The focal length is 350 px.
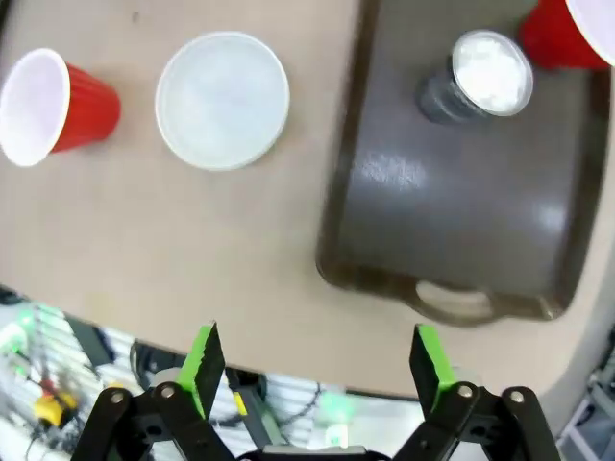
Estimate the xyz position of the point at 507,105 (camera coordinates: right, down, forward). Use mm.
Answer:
(119, -81, 178)

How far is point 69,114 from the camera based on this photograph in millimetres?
217

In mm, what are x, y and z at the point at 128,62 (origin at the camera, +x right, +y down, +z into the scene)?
(-193, -183, 298)

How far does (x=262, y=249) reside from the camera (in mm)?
335

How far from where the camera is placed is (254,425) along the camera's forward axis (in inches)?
19.83

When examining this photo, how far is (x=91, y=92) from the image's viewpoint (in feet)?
0.812

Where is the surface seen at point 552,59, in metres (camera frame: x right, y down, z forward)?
(0.227, -0.169, 0.244)

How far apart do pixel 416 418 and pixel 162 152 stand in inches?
21.60

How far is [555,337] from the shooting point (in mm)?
342

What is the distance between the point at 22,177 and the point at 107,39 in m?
0.206

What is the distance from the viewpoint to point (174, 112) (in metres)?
0.286

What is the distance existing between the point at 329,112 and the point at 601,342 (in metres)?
1.934

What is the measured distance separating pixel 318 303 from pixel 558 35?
339mm

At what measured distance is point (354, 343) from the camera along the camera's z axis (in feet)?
1.158

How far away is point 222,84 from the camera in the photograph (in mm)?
298

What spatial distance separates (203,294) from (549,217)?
1.226 ft

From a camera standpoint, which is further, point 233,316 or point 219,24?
point 233,316

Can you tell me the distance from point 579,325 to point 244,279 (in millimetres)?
409

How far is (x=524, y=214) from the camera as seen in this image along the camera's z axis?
0.309 m
